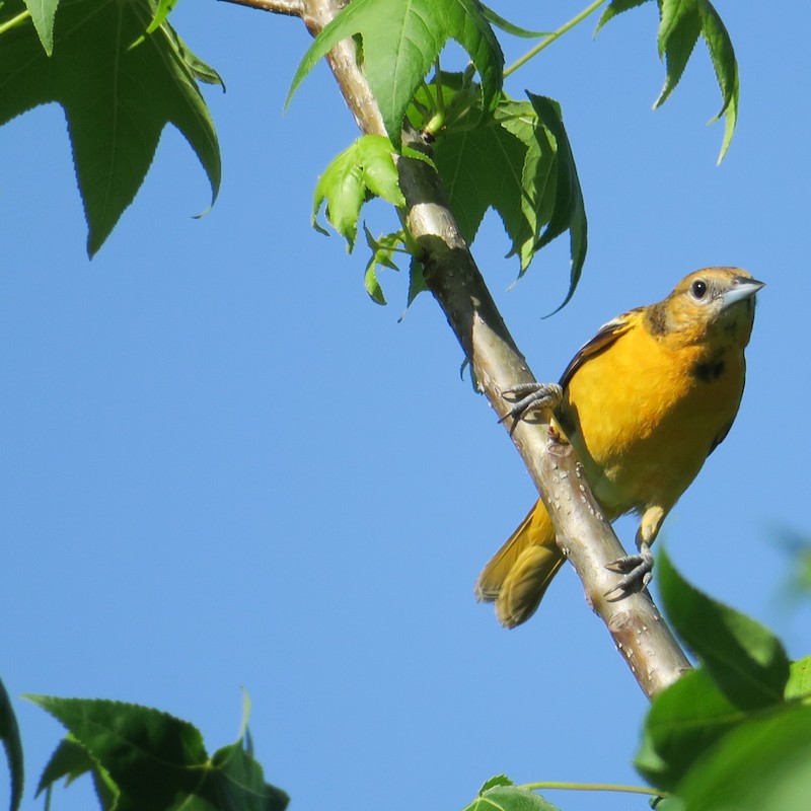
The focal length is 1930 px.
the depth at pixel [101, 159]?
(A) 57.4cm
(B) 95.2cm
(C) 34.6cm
A

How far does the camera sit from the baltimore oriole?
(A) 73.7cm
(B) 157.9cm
A

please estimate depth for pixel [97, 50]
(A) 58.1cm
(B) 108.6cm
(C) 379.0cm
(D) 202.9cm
A

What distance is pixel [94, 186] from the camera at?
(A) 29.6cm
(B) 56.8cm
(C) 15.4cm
B

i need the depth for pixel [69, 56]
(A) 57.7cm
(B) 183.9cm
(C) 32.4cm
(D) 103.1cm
A

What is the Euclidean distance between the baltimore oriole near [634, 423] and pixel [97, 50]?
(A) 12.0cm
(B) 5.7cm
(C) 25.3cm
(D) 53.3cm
C

